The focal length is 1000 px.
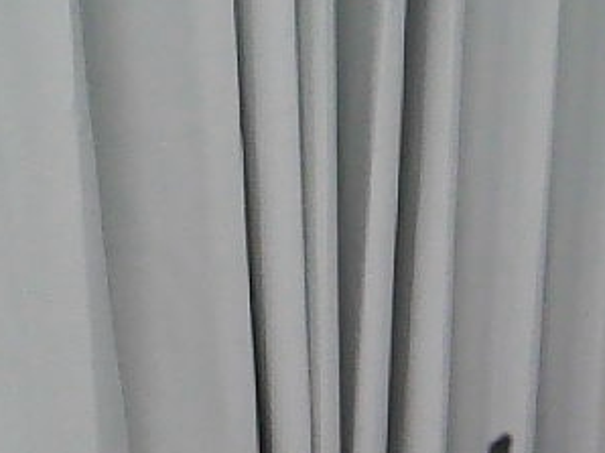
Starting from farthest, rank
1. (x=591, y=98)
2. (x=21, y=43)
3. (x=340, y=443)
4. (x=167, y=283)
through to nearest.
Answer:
(x=591, y=98) → (x=340, y=443) → (x=167, y=283) → (x=21, y=43)

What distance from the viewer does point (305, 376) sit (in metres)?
0.783

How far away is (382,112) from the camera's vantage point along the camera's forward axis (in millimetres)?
793

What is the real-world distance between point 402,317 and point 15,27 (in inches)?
16.01

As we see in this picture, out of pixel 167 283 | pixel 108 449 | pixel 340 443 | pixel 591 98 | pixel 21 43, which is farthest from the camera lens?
pixel 591 98

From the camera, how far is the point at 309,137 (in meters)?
0.763

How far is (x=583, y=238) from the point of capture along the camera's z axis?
0.951 metres

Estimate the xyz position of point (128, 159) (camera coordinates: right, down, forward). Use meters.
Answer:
(-0.116, -0.045, 0.696)

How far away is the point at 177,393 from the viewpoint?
73.8 centimetres

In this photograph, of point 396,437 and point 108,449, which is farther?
point 396,437

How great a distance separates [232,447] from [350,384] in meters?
0.122

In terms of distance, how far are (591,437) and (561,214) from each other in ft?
0.781

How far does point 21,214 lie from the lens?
62.0cm

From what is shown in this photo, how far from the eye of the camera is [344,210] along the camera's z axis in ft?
2.651

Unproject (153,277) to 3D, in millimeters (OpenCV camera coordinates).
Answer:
(-104, 36, 718)

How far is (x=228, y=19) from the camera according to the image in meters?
0.709

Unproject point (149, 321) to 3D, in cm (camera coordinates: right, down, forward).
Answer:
(-10.7, 6.7, 72.0)

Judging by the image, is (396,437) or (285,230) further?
(396,437)

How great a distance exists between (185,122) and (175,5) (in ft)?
0.260

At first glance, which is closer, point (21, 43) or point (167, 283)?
point (21, 43)

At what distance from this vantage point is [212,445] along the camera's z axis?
75.6 cm

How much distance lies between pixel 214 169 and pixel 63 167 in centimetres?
12.8

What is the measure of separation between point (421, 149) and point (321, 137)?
10.8 cm
